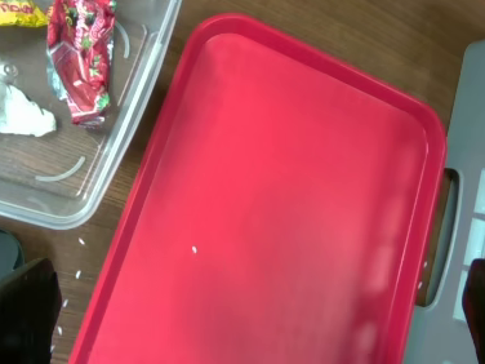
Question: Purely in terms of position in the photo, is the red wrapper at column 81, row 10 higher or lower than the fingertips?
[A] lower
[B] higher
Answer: B

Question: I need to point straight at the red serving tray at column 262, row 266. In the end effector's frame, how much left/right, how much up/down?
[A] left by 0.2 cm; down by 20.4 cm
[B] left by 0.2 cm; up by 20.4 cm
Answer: A

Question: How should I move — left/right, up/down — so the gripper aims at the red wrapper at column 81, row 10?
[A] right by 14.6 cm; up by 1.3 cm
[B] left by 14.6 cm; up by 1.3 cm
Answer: B

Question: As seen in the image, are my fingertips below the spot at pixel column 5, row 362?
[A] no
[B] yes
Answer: A

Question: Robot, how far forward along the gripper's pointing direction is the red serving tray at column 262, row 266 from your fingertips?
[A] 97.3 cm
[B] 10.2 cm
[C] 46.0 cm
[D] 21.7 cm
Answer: D

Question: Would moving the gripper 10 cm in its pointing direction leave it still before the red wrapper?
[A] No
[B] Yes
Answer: B

